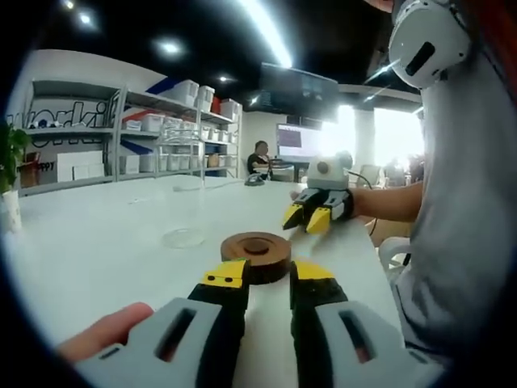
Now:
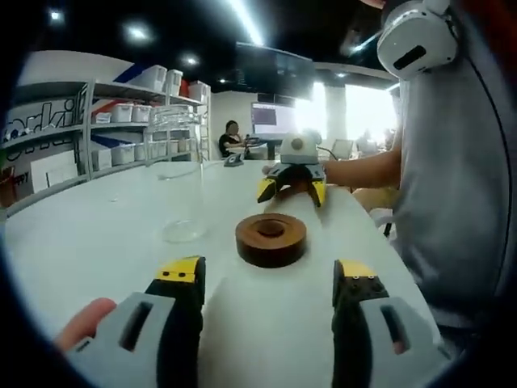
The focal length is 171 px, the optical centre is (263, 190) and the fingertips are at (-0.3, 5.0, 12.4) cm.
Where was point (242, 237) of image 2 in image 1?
[225, 251]
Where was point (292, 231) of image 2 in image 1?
[275, 250]
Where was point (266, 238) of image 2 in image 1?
[250, 255]
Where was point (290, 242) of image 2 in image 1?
[273, 260]
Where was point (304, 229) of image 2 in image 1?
[288, 249]
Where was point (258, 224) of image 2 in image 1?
[245, 241]
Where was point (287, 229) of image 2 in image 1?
[271, 248]
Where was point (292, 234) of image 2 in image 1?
[276, 252]
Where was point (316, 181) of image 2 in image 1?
[323, 208]
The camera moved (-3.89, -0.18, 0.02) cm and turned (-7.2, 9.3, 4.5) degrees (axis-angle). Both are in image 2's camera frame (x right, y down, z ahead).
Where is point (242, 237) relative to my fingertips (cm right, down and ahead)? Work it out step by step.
Match in image 1: (225, 251)
Lens distortion: small
Corrected for the turn = (225, 251) rotated by (7.2, -9.3, -4.5) degrees = (201, 234)
Shift in x = 201 - 242 = -41 px
Pixels from centre = 201 - 263 = -62 px
Depth = (focal length × move right - pixels from centre × move ahead) / shift = (171 × (-3.89) - (-62) × 0.02) / (-41) = (-665.19 - (-1.24)) / (-41) = -663.95 / (-41) = 16.2 cm
Right of the camera ≈ -2.1 cm
Down from the camera ≈ 4.6 cm
Offset = (right, down, depth) - fingertips = (-2.1, 4.6, 16.2) - (-0.3, 5.0, 12.4) = (-1.8, -0.4, 3.8) cm
Between the fingers? no
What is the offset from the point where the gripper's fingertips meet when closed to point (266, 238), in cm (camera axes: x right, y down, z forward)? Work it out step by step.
Match in image 1: (250, 255)
Lens distortion: small
Corrected for the turn = (250, 255) rotated by (7.2, -9.3, -4.5) degrees = (227, 234)
Shift in x = 227 - 266 = -39 px
Pixels from centre = 227 - 263 = -36 px
Depth = (focal length × move right - pixels from centre × move ahead) / shift = (171 × (-3.89) - (-36) × 0.02) / (-39) = (-665.19 - (-0.72)) / (-39) = -664.47 / (-39) = 17.0 cm
Right of the camera ≈ 0.3 cm
Down from the camera ≈ 5.0 cm
Offset = (right, down, depth) - fingertips = (0.3, 5.0, 17.0) - (-0.3, 5.0, 12.4) = (0.6, 0.0, 4.6) cm
Between the fingers? no
